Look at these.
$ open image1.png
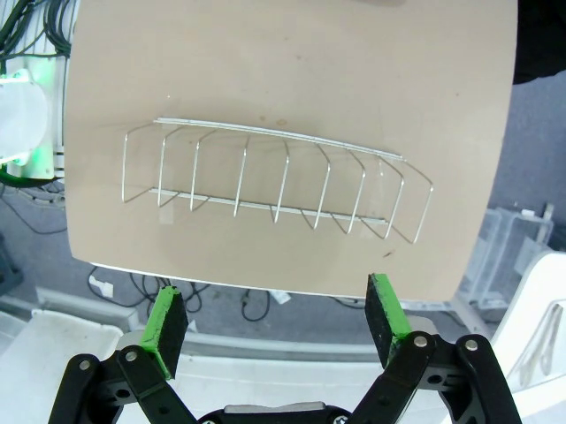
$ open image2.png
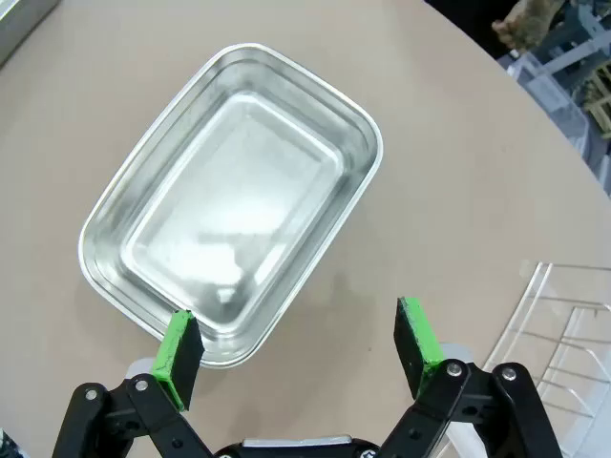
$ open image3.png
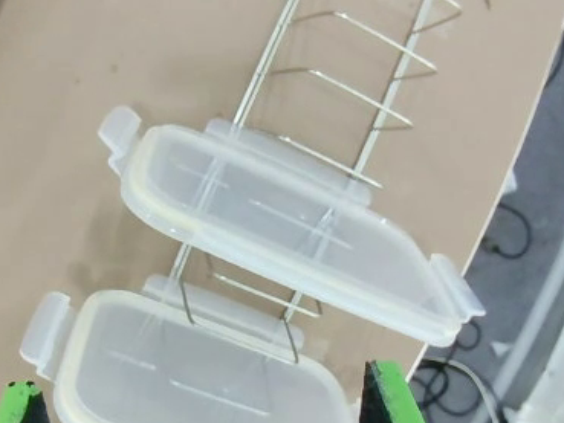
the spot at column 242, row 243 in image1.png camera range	1.3 ft
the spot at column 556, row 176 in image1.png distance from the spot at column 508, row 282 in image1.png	2.2 ft
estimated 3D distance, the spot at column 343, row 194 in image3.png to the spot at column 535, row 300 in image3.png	4.6 ft
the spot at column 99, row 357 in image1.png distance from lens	4.3 ft
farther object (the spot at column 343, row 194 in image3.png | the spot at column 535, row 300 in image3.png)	the spot at column 535, row 300 in image3.png
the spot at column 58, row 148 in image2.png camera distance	0.7 ft
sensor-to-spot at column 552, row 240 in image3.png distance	5.1 ft
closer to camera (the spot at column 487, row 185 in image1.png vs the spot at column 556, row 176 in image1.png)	the spot at column 487, row 185 in image1.png
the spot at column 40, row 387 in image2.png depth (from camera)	0.6 ft
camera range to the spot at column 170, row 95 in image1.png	1.1 ft
